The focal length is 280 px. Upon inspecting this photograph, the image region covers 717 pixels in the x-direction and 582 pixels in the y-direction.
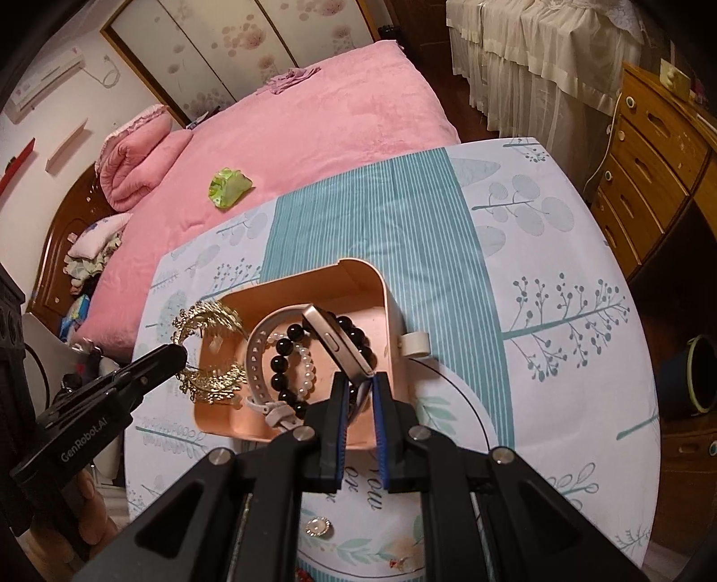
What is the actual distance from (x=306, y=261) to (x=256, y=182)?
0.506 metres

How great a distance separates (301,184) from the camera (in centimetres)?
55.1

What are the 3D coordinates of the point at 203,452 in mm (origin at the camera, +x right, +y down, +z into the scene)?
(-165, 152, 227)

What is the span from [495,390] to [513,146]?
28.4 centimetres

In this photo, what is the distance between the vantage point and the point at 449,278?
0.712 ft

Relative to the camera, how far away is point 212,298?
1.023 feet

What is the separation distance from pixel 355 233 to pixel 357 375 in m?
0.188

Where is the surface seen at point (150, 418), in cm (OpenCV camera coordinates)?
(-28.9, 15.2, 27.6)

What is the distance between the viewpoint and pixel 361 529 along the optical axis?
0.513 feet

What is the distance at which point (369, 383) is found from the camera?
11.8 cm

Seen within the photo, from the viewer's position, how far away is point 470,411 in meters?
0.171

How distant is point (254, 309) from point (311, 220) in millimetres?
123

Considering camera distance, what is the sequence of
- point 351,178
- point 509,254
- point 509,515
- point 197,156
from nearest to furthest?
point 509,515 < point 509,254 < point 351,178 < point 197,156

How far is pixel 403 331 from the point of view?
0.206 m

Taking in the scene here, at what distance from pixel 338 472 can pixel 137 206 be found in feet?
6.259

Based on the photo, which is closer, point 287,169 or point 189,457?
point 189,457

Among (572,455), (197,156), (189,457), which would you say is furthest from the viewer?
(197,156)

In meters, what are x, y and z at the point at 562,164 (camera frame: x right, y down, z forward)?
(0.717, -0.510, 0.671)

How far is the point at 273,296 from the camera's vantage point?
233 millimetres

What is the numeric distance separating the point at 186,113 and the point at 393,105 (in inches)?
107.82

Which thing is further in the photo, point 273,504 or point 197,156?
point 197,156

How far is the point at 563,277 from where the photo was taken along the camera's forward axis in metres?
0.180

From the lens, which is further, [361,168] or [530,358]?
[361,168]
